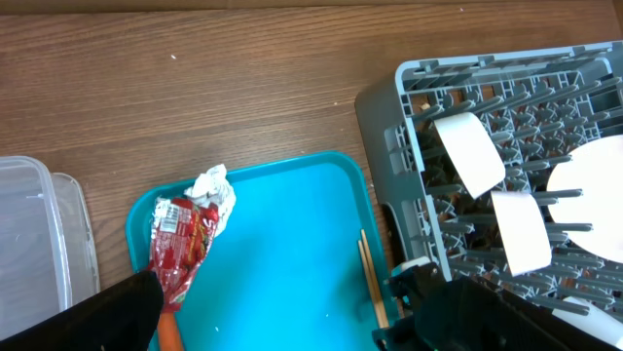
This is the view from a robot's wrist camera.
(1) how do i move the hand so it points straight at the teal tray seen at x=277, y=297, left/right and up/down
Use cm. Reply in plain English.
Solution: 4.5 cm left and 24.5 cm down to line up with the teal tray.
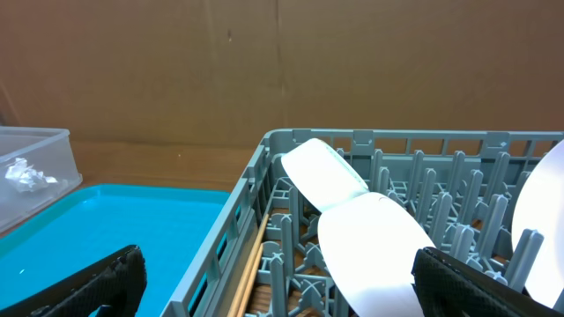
(2) how do i move the hand so it points straight at the thin wooden chopstick seen at x=235, y=303, left/right and up/down
Use cm. Reply in plain English.
Solution: 4.1 cm left and 16.3 cm down to line up with the thin wooden chopstick seen at x=235, y=303.
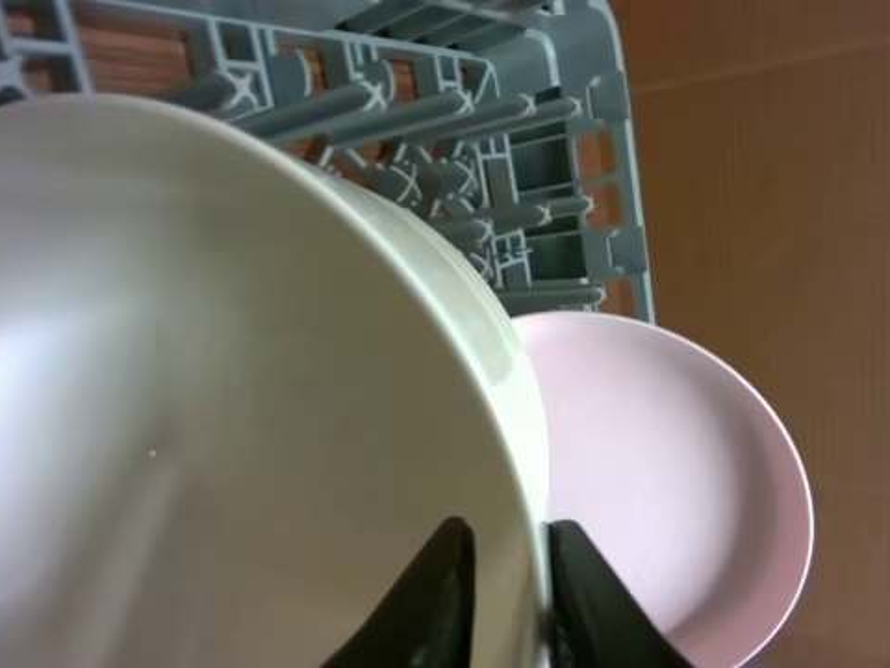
(3) how do i move the hand so it points straight at the white bowl seen at x=228, y=398, left/right and up/down
Use cm. Reply in plain English.
Solution: 6.2 cm left and 0.2 cm up to line up with the white bowl seen at x=228, y=398.
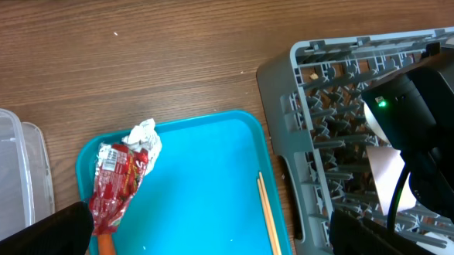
(4) how do i move the hand so it points straight at the teal tray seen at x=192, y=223, left/right and up/down
Use cm. Reply in plain English.
Solution: 3.1 cm left and 24.6 cm down to line up with the teal tray.
